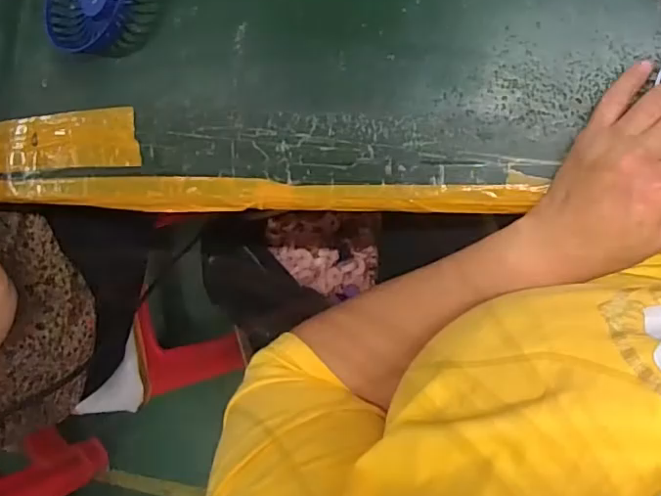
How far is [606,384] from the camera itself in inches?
9.58

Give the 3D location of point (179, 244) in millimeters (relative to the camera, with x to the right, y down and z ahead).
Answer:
(-312, -4, 1202)

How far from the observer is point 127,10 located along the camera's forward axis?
0.435m

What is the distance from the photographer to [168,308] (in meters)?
1.240

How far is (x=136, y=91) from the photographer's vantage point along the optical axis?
0.446 metres

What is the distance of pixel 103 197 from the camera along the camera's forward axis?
45.4 cm

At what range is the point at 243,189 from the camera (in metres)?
0.425

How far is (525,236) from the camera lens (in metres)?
0.339

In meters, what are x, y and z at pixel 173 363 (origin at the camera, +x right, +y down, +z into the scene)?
(-0.230, 0.157, 0.817)

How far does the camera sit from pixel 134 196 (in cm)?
44.7

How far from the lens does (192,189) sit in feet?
1.432

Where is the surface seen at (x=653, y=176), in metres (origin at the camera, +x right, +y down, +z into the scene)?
(0.171, -0.038, 0.285)
